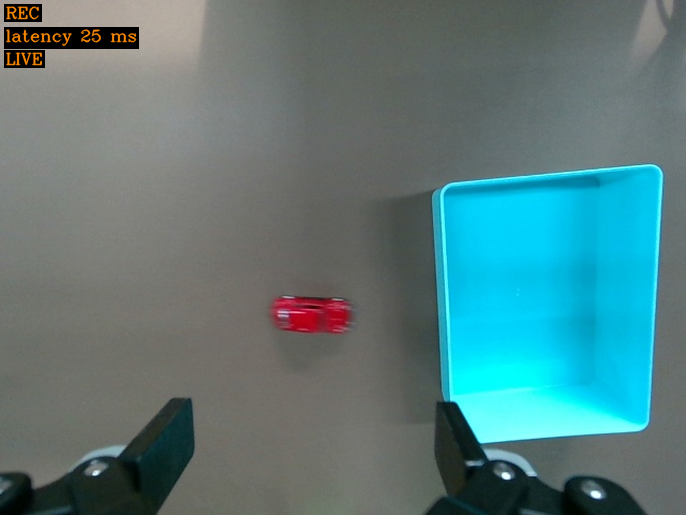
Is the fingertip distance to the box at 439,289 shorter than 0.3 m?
Nope

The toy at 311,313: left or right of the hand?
Left

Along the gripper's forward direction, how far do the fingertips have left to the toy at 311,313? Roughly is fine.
~0.39 m

